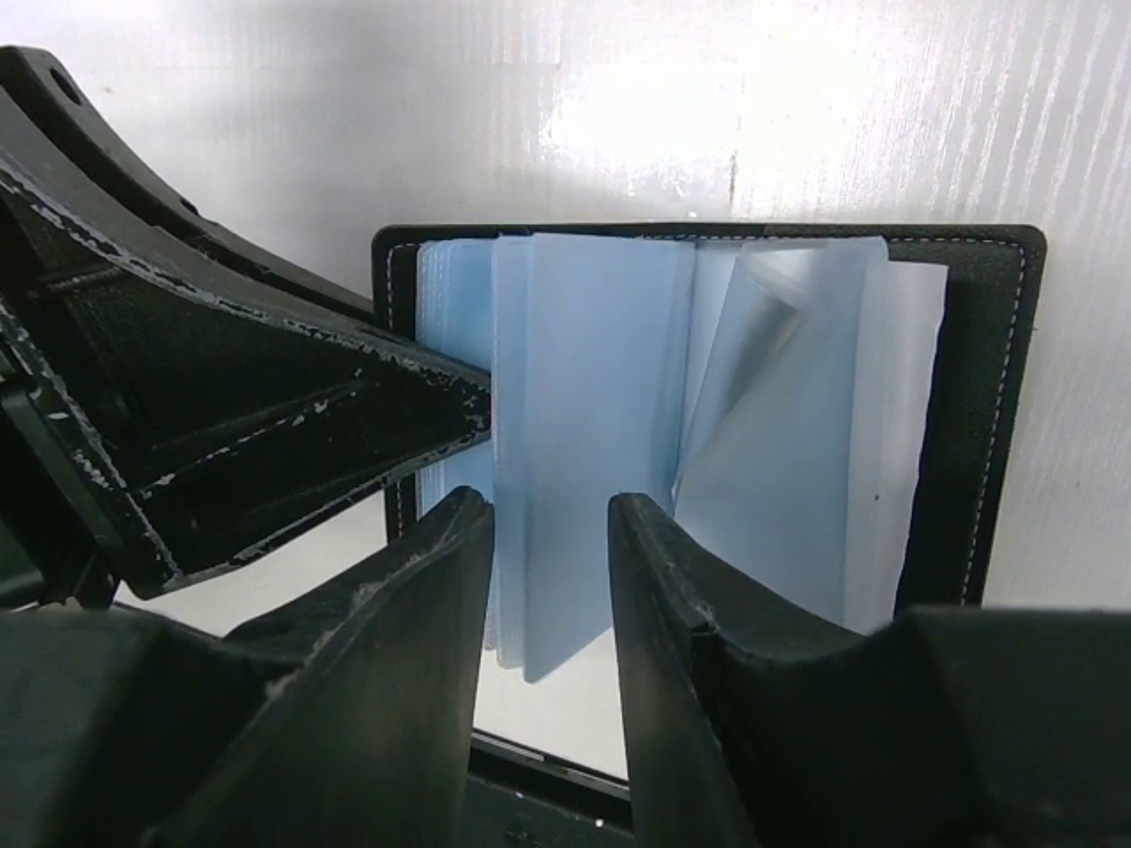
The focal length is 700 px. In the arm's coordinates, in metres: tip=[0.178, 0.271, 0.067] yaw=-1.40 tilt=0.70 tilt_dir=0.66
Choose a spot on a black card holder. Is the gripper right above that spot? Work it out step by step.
Black card holder: pixel (995, 260)
Where the gripper would land: (565, 491)
Offset right in the picture: about 0.084 m
Offset up in the picture: about 0.051 m
Picture right, in the arm's axes = (cos(yaw), sin(yaw)) = (cos(-1.40), sin(-1.40)) = (0.170, -0.985)
Picture up, in the arm's axes = (-sin(yaw), cos(yaw)) = (0.985, 0.170)
Move = offset right * picture right + offset up * picture up = 0.084 * (0.170, -0.985) + 0.051 * (0.985, 0.170) = (0.065, -0.074) m
Goal = tip + move = (0.178, 0.271) + (0.065, -0.074) = (0.243, 0.197) m
Distance to move = sqrt(0.065^2 + (-0.074)^2) = 0.098 m
Lined up (within 0.02 m)? 0.098 >= 0.02, so no
